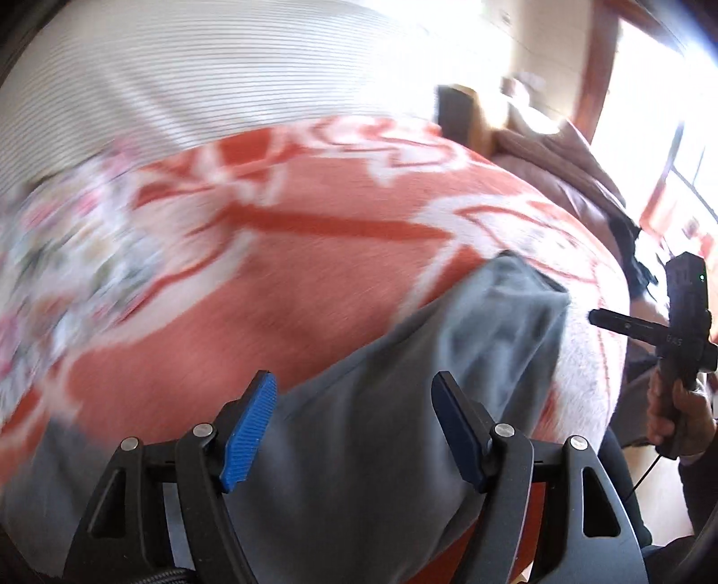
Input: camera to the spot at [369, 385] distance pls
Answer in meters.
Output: 0.217 meters
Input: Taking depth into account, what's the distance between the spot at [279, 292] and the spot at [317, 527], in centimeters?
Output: 22.8 centimeters
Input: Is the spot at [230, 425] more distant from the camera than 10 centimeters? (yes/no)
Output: no
